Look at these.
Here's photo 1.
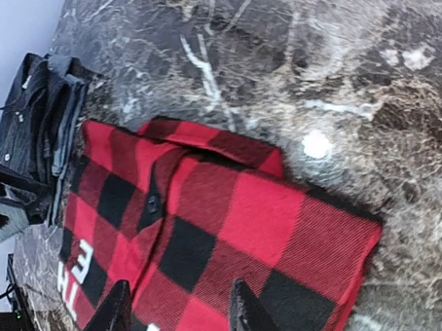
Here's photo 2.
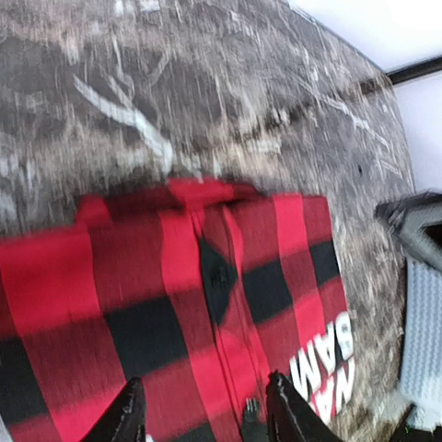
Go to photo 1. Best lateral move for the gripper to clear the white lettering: right.
